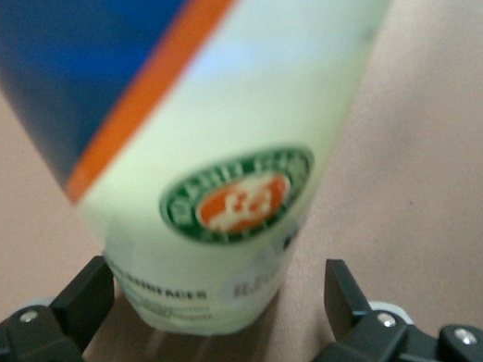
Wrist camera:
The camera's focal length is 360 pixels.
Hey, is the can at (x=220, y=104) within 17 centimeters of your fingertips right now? Yes.
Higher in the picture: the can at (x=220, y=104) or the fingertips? The can at (x=220, y=104).
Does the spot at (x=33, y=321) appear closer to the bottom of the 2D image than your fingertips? Yes.
